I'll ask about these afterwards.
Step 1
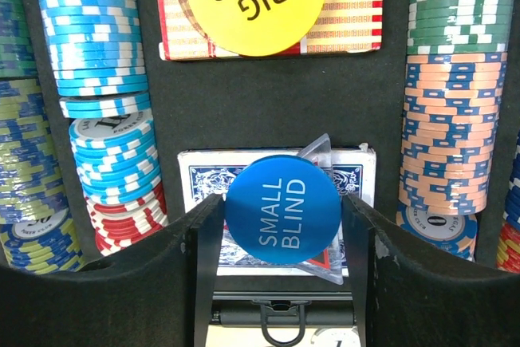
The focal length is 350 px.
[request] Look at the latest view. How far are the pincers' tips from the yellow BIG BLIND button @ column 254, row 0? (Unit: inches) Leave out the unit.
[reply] 3
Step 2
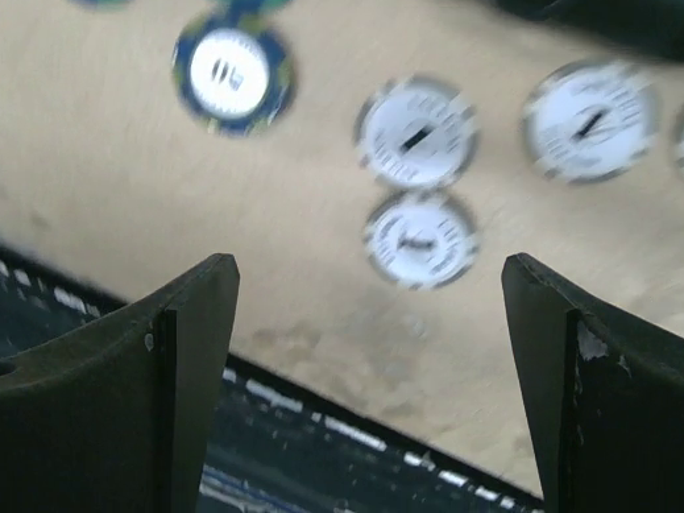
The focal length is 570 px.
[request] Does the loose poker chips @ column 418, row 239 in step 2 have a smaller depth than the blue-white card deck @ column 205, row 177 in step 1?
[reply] no
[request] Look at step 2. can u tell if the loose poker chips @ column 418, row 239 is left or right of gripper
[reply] right
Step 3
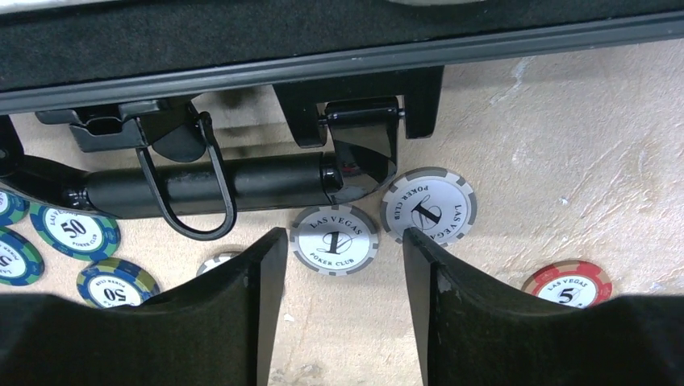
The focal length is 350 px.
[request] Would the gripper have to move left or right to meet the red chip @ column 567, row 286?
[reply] right
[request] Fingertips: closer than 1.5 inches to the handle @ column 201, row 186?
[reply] no
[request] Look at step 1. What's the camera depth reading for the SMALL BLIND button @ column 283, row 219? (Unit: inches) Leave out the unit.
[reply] 6
